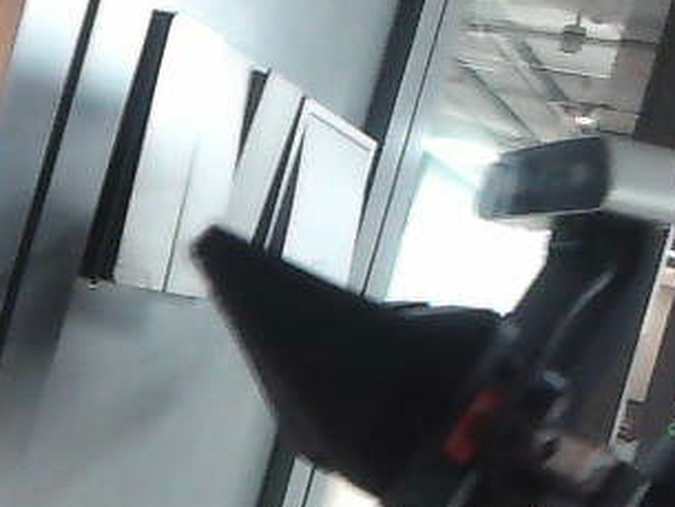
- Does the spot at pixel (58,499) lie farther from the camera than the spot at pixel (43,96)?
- yep
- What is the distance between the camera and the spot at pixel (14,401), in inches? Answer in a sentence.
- The depth is 10.2 in.
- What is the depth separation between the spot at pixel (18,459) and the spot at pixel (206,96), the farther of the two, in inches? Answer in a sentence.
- That's about 1.8 in.
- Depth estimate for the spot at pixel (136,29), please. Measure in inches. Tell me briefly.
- Roughly 10.8 in.
